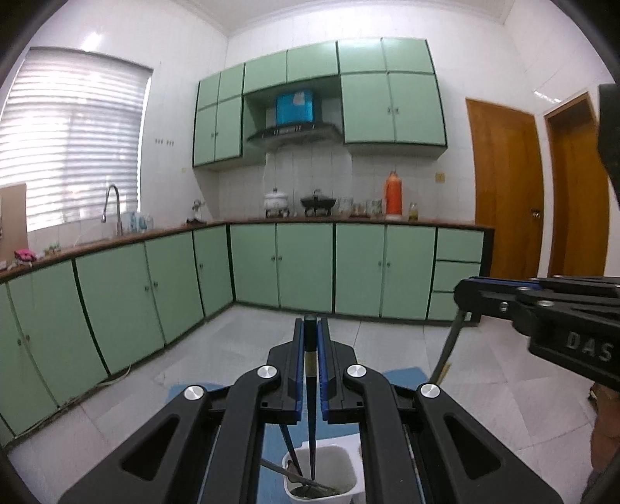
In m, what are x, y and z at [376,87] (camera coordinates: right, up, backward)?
(0.496, 1.333, -1.371)

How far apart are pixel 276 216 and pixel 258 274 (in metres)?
0.525

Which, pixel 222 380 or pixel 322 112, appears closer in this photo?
pixel 222 380

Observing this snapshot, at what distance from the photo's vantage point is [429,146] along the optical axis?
140.9cm

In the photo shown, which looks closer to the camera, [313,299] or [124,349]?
[124,349]

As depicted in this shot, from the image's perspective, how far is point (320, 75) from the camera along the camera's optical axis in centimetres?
146.7

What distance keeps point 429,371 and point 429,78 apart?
2.023 meters

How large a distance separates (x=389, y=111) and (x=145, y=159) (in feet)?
6.523

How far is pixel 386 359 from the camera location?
4.162 feet

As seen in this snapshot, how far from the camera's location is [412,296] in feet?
5.188

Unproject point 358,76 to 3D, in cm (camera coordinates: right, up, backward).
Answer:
(36.8, 144.6, -138.7)

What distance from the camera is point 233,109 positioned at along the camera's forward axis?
177.4 centimetres

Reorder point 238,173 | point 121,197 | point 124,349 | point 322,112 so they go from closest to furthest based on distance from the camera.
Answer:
point 124,349 → point 121,197 → point 322,112 → point 238,173

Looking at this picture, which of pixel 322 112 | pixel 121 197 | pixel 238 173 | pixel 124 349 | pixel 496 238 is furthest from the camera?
pixel 238 173

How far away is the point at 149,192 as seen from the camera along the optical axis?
1618 millimetres

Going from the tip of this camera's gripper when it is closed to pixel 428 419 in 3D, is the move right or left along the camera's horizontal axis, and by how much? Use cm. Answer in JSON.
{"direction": "right", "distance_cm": 3.3}

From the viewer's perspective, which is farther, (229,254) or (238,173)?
(238,173)

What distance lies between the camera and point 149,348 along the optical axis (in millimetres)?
1169

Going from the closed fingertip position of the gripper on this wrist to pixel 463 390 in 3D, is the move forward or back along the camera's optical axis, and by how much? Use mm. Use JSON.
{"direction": "forward", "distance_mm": 784}

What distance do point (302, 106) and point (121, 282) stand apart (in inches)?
74.66

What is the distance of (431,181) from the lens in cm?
180.2

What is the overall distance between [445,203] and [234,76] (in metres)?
2.323

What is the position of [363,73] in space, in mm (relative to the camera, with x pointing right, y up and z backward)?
(408, 1478, -1364)

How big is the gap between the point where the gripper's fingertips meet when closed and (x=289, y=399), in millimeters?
65

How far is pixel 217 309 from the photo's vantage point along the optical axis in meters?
1.867

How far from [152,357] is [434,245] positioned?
6.610ft

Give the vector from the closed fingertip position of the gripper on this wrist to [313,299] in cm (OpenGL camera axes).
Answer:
(2.2, -23.7, -171.9)
